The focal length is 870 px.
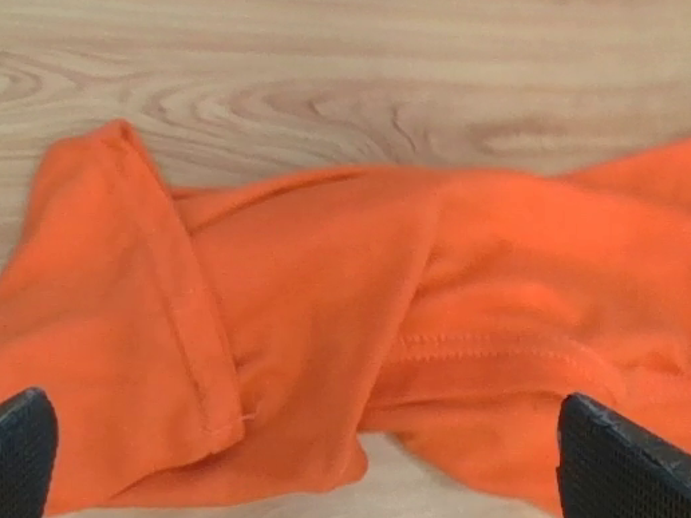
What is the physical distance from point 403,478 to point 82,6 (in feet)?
0.857

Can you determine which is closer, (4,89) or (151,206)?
(151,206)

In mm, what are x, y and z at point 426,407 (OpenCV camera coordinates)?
(33, 62, 361)

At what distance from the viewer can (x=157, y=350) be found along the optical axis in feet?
1.134

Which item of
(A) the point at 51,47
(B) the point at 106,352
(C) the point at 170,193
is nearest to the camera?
(B) the point at 106,352

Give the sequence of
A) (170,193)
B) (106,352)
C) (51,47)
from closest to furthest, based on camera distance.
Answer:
(106,352)
(170,193)
(51,47)

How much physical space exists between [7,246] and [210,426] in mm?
119

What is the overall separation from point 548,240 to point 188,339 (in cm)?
16.9

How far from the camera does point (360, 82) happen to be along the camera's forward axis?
426 millimetres

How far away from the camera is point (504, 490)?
37.3 cm

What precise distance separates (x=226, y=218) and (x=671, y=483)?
0.278 metres

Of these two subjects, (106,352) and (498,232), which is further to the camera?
(498,232)

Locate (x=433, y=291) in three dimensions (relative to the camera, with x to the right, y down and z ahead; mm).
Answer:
(36, 14, 366)

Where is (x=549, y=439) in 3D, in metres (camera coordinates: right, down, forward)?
(0.085, 0.076, 0.365)

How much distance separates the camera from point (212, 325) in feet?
1.132

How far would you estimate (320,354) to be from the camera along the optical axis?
1.154 feet

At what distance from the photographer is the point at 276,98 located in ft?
1.358

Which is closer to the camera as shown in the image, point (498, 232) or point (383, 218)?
point (383, 218)

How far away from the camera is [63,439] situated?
1.074 ft

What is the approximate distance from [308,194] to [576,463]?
0.240 meters

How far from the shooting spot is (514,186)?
395 millimetres

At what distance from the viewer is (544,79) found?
0.450 metres

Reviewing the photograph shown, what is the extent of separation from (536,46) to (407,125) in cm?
8.5
